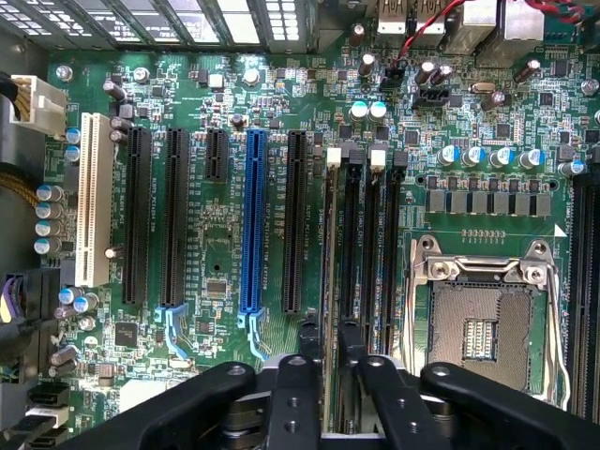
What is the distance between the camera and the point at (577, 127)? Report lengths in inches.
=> 7.2
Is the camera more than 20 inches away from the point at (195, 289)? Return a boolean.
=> False
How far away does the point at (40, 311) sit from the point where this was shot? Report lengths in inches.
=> 7.1
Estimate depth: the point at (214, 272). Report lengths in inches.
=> 7.5
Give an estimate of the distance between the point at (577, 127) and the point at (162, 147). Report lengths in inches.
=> 8.3
